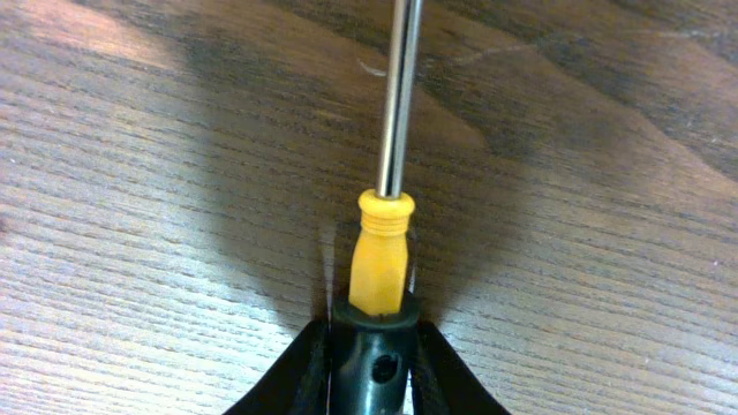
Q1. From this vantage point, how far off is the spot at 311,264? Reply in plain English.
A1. The spot at 311,264 is at a depth of 8.8 centimeters.

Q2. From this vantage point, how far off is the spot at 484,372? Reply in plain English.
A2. The spot at 484,372 is at a depth of 10.2 centimeters.

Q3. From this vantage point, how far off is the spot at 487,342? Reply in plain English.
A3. The spot at 487,342 is at a depth of 9.8 centimeters.

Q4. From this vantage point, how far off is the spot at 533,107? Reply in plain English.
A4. The spot at 533,107 is at a depth of 7.3 centimeters.

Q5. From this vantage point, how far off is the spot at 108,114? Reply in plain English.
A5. The spot at 108,114 is at a depth of 7.4 centimeters.

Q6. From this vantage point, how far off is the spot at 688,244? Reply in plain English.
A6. The spot at 688,244 is at a depth of 8.6 centimeters.

